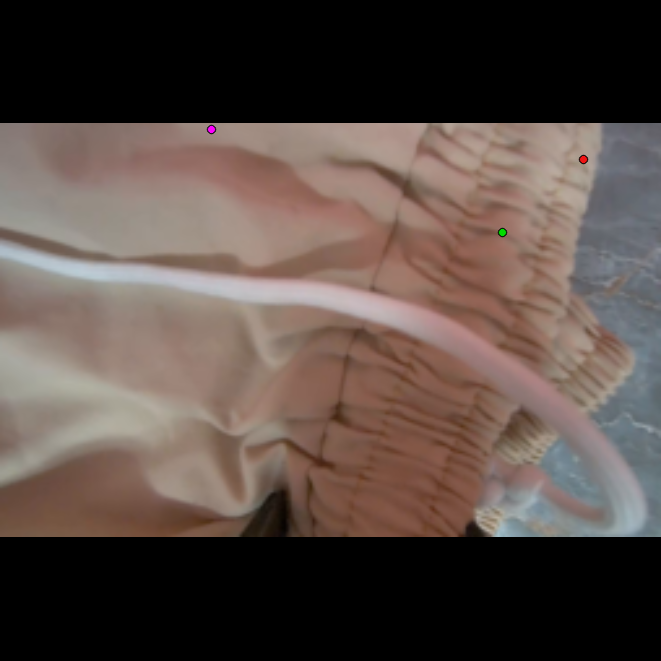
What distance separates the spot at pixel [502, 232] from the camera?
7.0 centimeters.

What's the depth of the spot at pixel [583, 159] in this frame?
6.9 centimeters.

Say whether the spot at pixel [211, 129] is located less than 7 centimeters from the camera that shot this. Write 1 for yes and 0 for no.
0

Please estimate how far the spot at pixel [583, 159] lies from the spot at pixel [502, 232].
2.8 centimeters.

